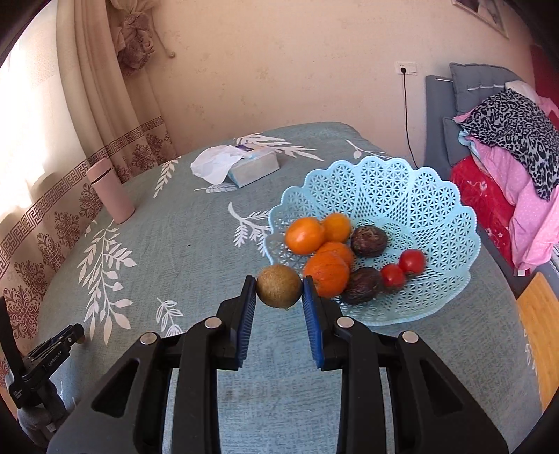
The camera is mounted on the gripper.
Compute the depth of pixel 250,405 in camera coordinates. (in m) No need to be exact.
0.13 m

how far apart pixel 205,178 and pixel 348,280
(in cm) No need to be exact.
35 cm

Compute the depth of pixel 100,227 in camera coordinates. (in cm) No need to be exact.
43 cm

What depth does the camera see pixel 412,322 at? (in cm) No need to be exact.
15 cm

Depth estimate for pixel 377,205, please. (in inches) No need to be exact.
10 in

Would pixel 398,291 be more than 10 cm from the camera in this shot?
Yes

